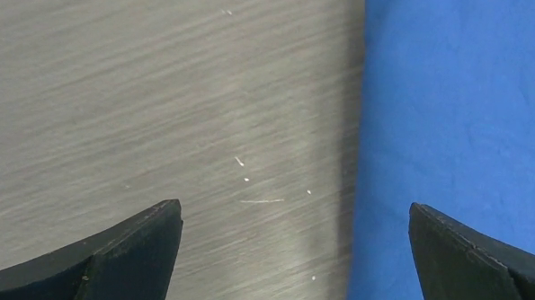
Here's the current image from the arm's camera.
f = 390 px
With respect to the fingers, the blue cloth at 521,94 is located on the right.
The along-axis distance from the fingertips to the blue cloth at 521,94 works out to 13.0 centimeters.
